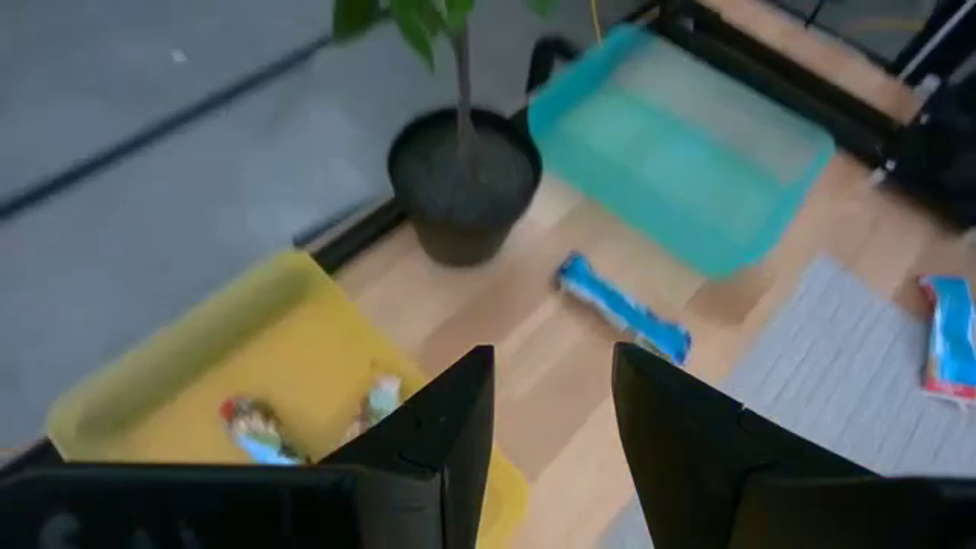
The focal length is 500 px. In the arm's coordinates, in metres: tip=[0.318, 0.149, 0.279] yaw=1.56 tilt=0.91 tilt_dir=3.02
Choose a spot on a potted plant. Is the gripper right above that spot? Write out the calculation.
Potted plant: pixel (462, 162)
Where the gripper would land: (454, 516)
Gap right in the image ~ -0.010 m
Gap up in the image ~ 0.236 m
Image right, in the arm's axes = (cos(yaw), sin(yaw)) = (cos(1.56), sin(1.56)) = (0.011, 1.000)
Image up, in the arm's axes = (-sin(yaw), cos(yaw)) = (-1.000, 0.011)
Move = gap right * image right + gap up * image up = -0.010 * (0.011, 1.000) + 0.236 * (-1.000, 0.011) = (-0.236, -0.007) m
Goal = tip + move = (0.318, 0.149) + (-0.236, -0.007) = (0.082, 0.142) m
Distance to move = sqrt((-0.236)**2 + (-0.007)**2) = 0.236 m
Lined up (within 0.02 m)? 0.236 >= 0.02, so no
